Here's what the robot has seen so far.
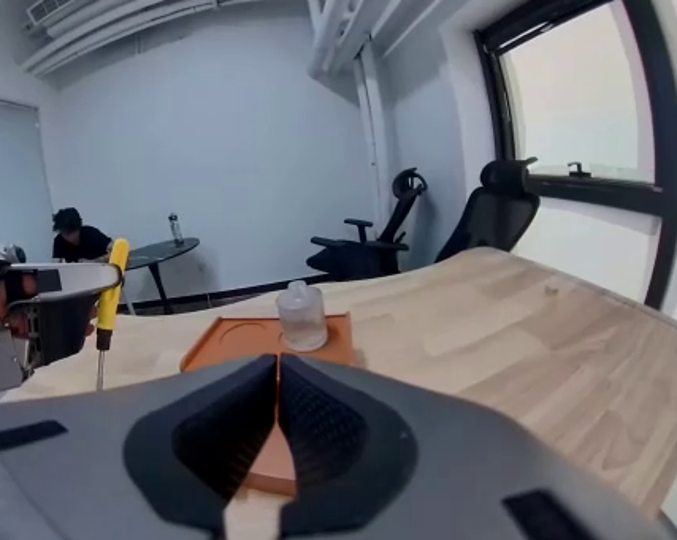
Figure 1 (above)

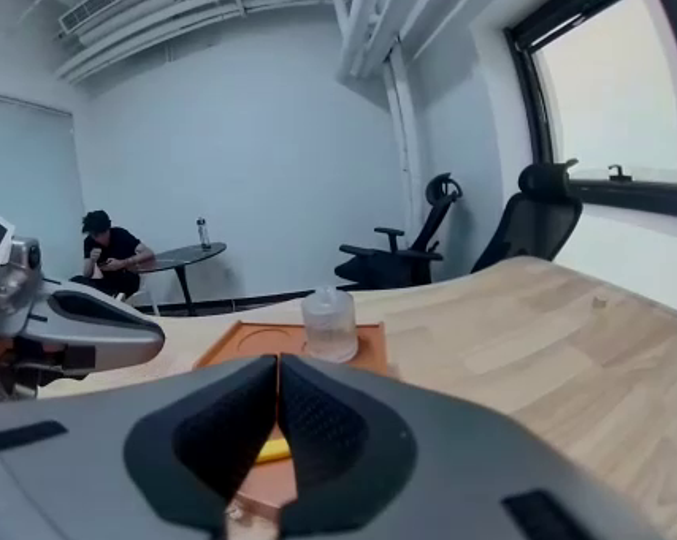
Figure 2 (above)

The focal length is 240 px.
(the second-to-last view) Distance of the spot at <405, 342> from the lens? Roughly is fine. 0.4 metres
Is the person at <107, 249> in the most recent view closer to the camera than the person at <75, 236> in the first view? no
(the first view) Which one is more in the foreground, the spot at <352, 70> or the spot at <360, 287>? the spot at <360, 287>
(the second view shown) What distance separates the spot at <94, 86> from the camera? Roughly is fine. 1.2 metres
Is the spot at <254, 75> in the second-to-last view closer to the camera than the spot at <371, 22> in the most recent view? no
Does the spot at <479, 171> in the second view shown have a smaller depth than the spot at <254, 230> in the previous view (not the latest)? yes
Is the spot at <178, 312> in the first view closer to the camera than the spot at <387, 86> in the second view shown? no
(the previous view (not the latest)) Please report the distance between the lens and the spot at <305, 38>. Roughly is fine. 1.6 metres
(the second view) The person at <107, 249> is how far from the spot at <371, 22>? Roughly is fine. 2.7 metres
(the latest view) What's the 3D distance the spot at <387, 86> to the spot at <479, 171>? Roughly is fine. 1.0 metres
